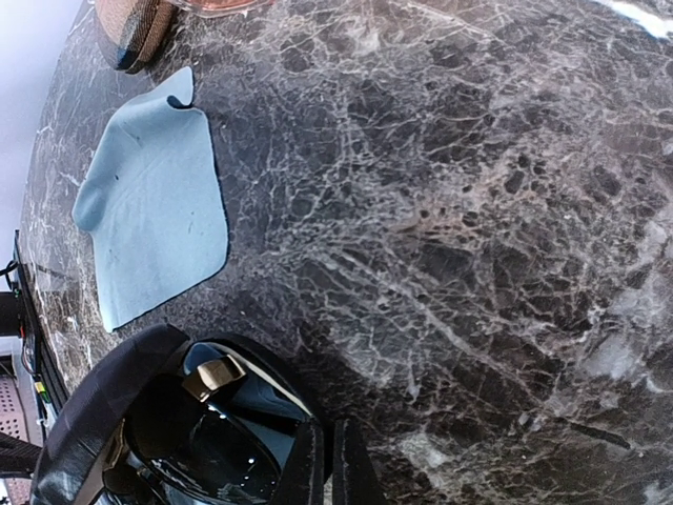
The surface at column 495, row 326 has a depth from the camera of 3 inches.
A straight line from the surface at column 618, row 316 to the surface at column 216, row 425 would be 5 inches long.
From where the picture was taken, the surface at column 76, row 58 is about 13 inches away.
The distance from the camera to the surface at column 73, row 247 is 10 inches.
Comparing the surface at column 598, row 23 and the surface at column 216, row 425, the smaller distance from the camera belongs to the surface at column 598, row 23.
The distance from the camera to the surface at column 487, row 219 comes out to 3 inches.
